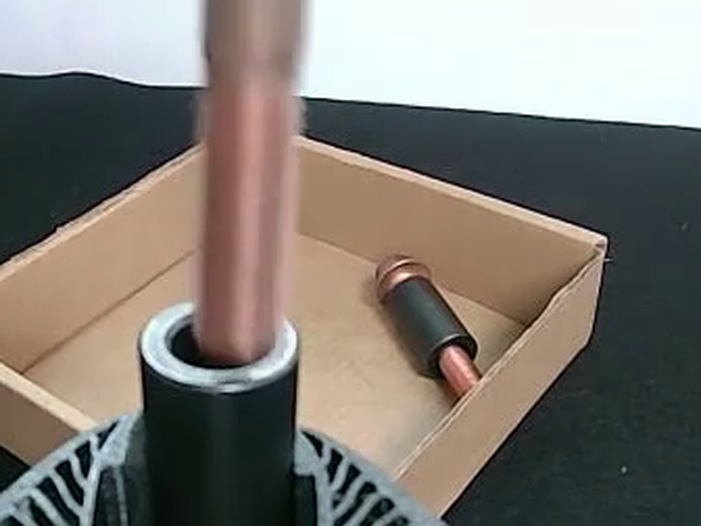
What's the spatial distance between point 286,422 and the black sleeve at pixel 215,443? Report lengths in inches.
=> 0.4 in
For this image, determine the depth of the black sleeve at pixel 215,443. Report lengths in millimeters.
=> 108 mm
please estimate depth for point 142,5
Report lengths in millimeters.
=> 530 mm
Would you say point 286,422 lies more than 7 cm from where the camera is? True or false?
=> true
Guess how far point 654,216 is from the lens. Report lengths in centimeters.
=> 44.3 cm
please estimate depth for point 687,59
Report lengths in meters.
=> 0.495 m
